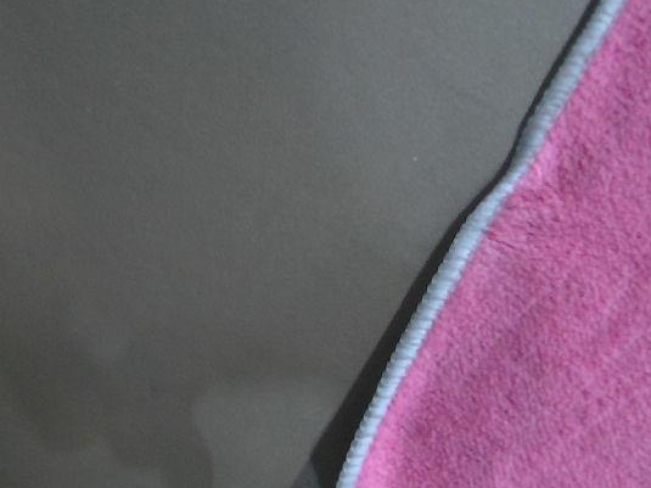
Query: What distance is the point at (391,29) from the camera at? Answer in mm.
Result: about 156 millimetres
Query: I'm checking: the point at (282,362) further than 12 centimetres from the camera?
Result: yes
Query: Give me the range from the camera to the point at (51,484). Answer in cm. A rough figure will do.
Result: about 16 centimetres
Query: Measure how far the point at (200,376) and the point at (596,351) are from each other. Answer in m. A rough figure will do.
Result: about 0.11 metres
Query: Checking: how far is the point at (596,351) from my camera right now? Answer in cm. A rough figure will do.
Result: about 16 centimetres
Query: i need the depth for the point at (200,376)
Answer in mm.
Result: about 161 millimetres
